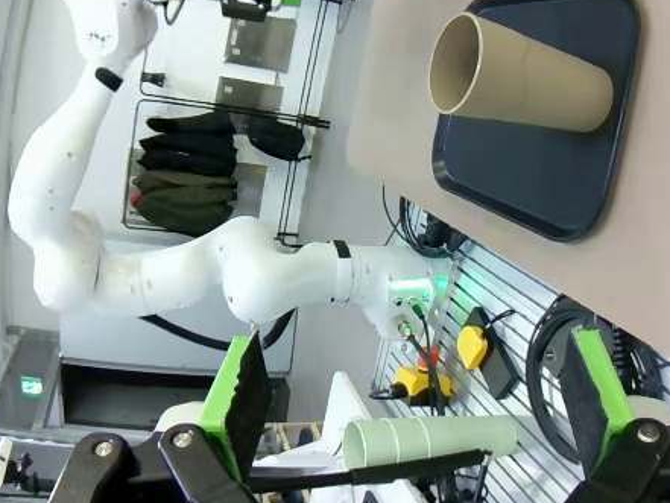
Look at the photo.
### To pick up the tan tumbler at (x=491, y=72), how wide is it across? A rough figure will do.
The tan tumbler at (x=491, y=72) has a width of 73 millimeters.

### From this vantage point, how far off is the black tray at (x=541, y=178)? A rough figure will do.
From where the picture was taken, the black tray at (x=541, y=178) is about 573 millimeters away.

